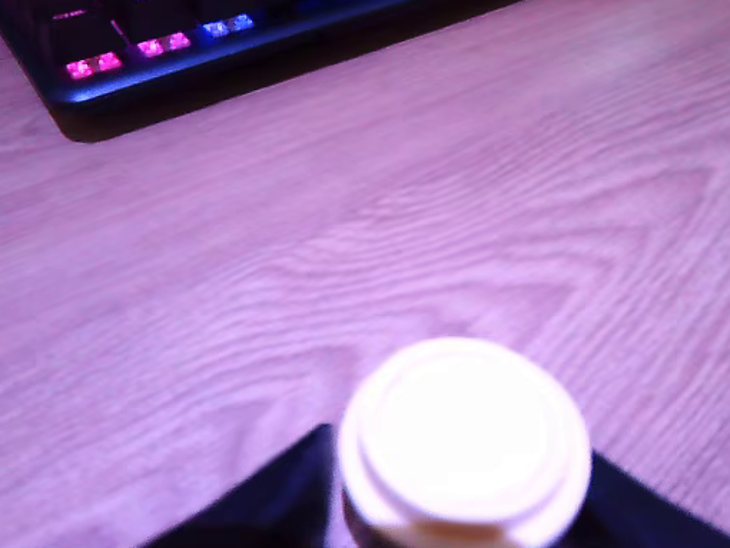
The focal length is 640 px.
Between point (402, 65) and point (471, 209), which is at greater depth? Use a full sentence. Answer: As for point (402, 65) and point (471, 209), the farther away is point (402, 65).
Of point (186, 504) and point (5, 123), which sits deeper in the scene? Use a full sentence. Answer: Between point (186, 504) and point (5, 123), the more distant from the lens is point (5, 123).
I want to know how far point (662, 472) is from the camera. A rough figure will do. Use a full sentence. Answer: The distance from the camera to point (662, 472) comes out to 13 centimetres.
What's the distance from my viewpoint to point (477, 231)? A rough figure will do. Tell me briefly. Answer: The depth of point (477, 231) is 19 centimetres.
